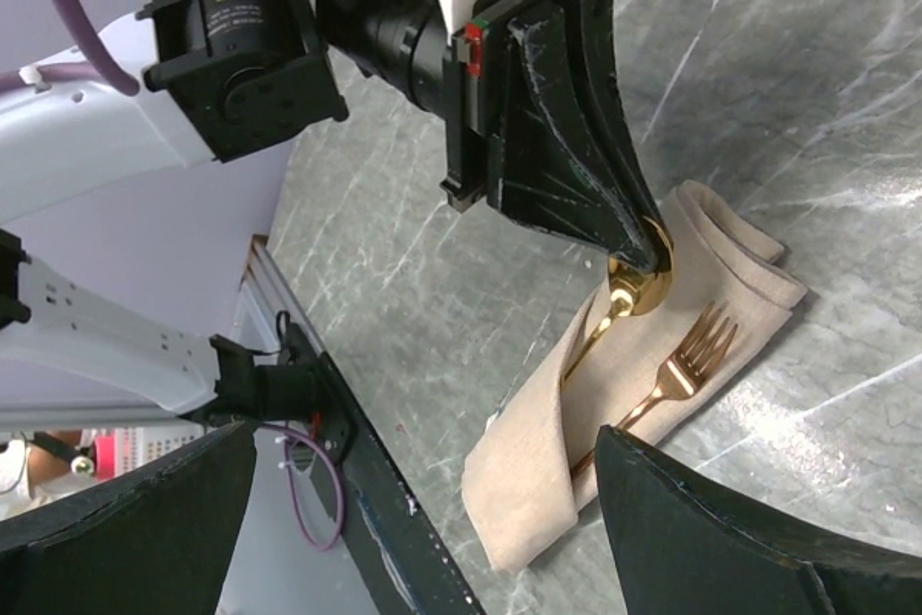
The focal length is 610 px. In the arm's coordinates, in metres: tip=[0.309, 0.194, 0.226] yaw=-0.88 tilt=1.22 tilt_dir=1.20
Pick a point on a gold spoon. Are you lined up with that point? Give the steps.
Gold spoon: at (637, 292)
Spot straight below the gripper: (807, 429)
Gap right in the picture: about -0.049 m
Gap up in the picture: about 0.064 m
Picture right, in the arm's axes = (cos(yaw), sin(yaw)) = (cos(-0.88), sin(-0.88)) = (0.637, -0.771)
Picture up, in the arm's axes = (-sin(yaw), cos(yaw)) = (0.771, 0.637)
Move = gap right * picture right + gap up * picture up = -0.049 * (0.637, -0.771) + 0.064 * (0.771, 0.637) = (0.018, 0.079) m
New position = tip + move = (0.309, 0.194) + (0.018, 0.079) = (0.327, 0.273) m
Length of the move = sqrt(0.018^2 + 0.079^2) = 0.081 m
Lined up (within 0.02 m)? 0.081 >= 0.02, so no
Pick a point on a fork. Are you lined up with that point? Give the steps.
Fork: at (695, 361)
Spot straight below the gripper: (807, 429)
Gap right in the picture: about -0.044 m
Gap up in the picture: about 0.034 m
Picture right, in the arm's axes = (cos(yaw), sin(yaw)) = (cos(-0.88), sin(-0.88)) = (0.637, -0.771)
Picture up, in the arm's axes = (-sin(yaw), cos(yaw)) = (0.771, 0.637)
Move = gap right * picture right + gap up * picture up = -0.044 * (0.637, -0.771) + 0.034 * (0.771, 0.637) = (-0.002, 0.056) m
New position = tip + move = (0.309, 0.194) + (-0.002, 0.056) = (0.307, 0.250) m
Length of the move = sqrt((-0.002)^2 + 0.056^2) = 0.056 m
Lined up (within 0.02 m)? 0.056 >= 0.02, so no
